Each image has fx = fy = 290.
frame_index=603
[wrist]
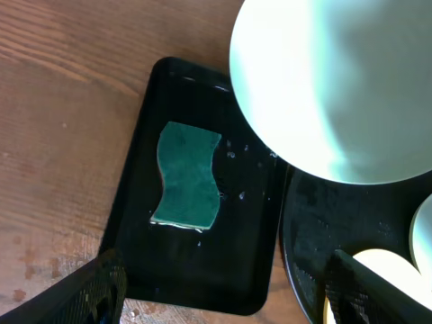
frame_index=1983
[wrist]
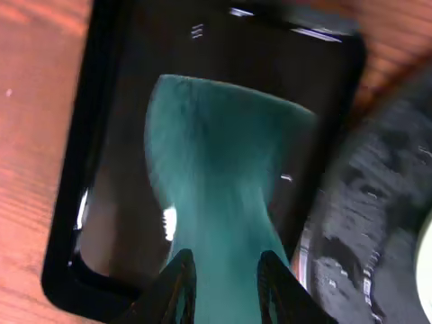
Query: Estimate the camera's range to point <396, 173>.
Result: Close to 22.9 centimetres.
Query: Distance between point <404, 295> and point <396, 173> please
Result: That's roughly 11.0 centimetres.
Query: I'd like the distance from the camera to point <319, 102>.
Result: Depth: 22.5 centimetres.
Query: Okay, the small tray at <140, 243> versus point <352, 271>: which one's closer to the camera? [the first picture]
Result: Point <352, 271> is in front.
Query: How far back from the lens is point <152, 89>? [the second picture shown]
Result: About 23.5 centimetres.
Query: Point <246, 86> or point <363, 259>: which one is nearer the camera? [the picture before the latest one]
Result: Point <246, 86>, I think.
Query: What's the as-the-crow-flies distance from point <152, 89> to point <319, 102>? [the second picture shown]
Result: It comes to 13.2 centimetres.
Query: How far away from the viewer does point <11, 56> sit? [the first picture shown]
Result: Around 34.8 centimetres.
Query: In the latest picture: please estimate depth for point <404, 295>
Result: Point <404, 295> sits about 24.7 centimetres away.
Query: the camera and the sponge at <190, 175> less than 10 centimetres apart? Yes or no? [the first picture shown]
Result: No.
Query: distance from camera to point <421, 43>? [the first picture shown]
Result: Around 18.4 centimetres.
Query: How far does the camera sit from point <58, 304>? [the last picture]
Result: Depth: 24.3 centimetres.
